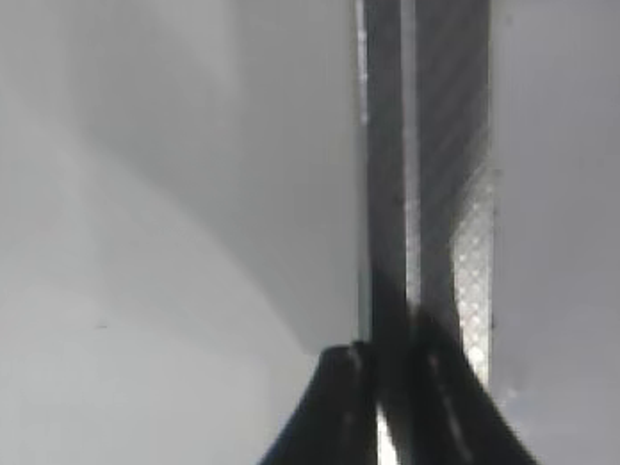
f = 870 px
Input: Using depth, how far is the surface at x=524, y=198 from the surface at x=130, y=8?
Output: 5.7 cm
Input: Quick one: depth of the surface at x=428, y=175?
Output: 10.0 cm
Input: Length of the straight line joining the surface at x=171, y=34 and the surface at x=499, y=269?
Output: 5.4 cm
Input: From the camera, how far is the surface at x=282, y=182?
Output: 12.6 cm
